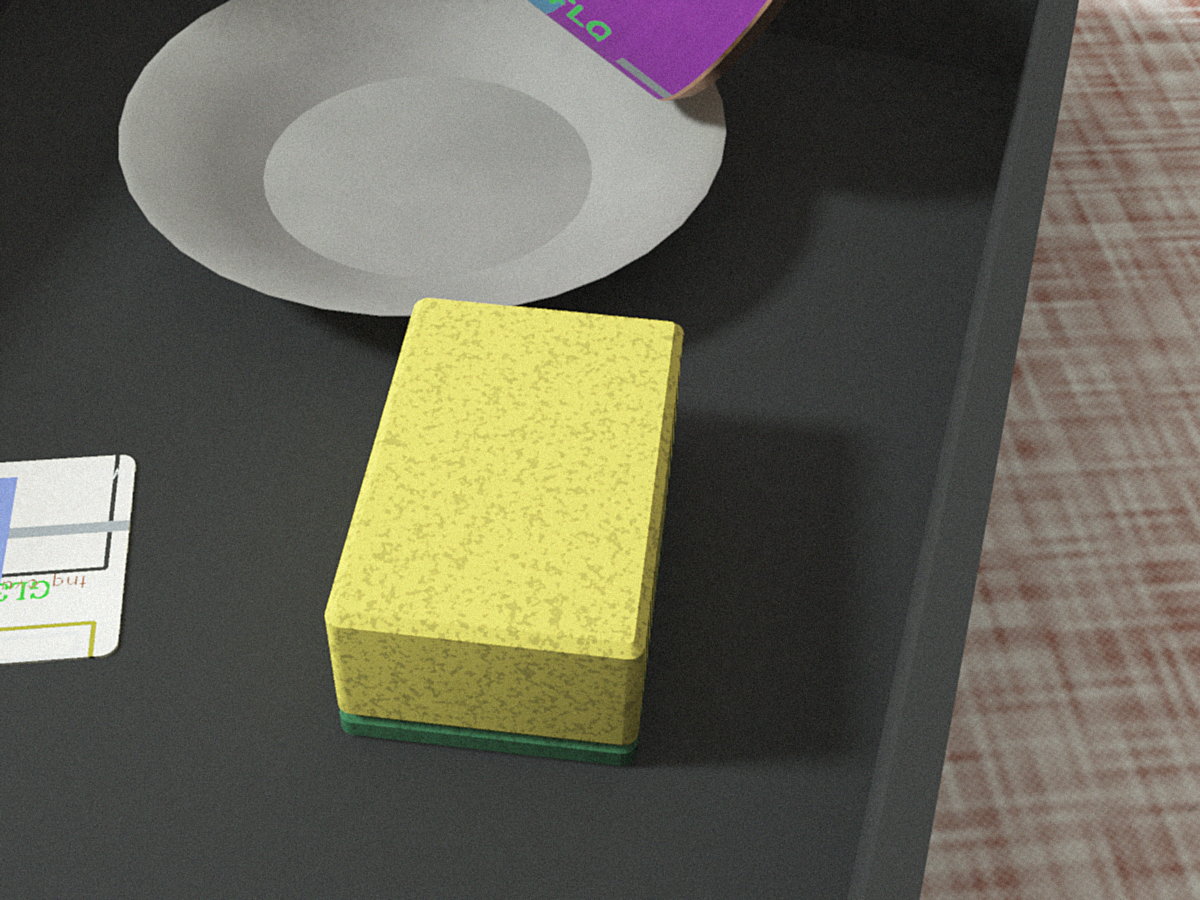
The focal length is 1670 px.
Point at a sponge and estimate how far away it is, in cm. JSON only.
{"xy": [510, 534], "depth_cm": 30.6}
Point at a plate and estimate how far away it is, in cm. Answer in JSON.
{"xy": [408, 152], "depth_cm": 43.7}
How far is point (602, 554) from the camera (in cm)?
30.3
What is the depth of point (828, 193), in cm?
43.6
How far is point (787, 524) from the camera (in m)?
0.358
